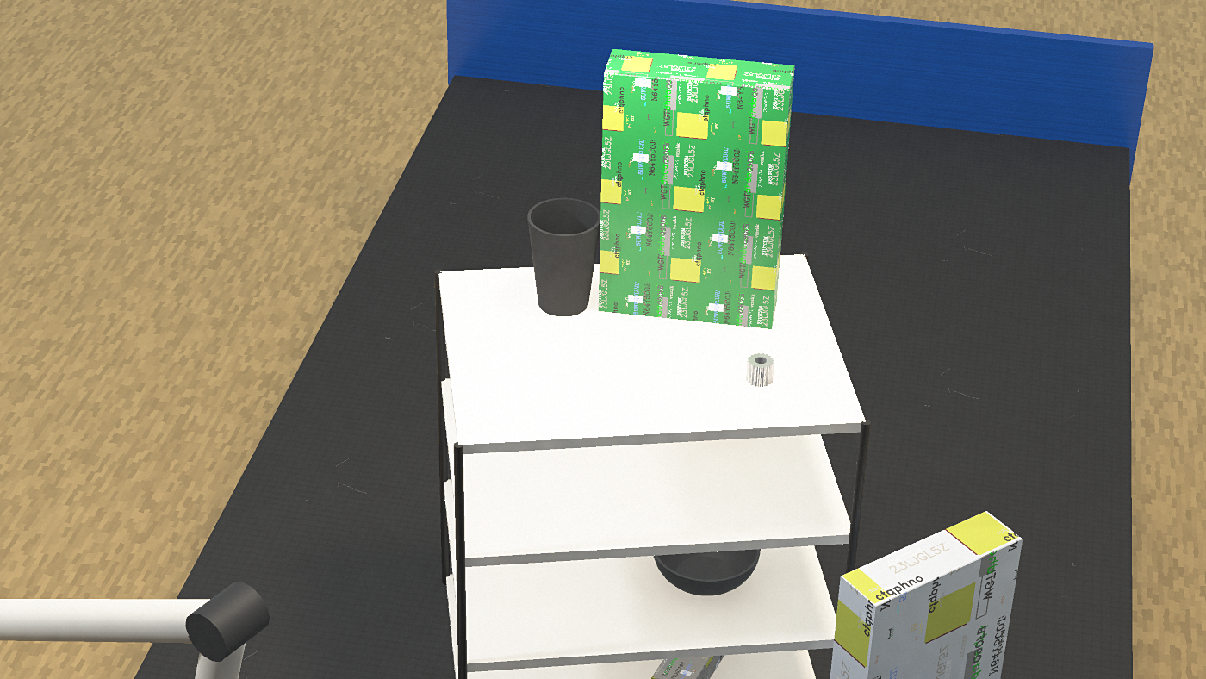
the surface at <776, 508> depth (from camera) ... 233 cm.
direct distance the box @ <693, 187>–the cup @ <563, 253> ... 15 cm.
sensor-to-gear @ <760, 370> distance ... 226 cm.
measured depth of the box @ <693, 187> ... 228 cm.
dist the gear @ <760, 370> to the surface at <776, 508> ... 17 cm.
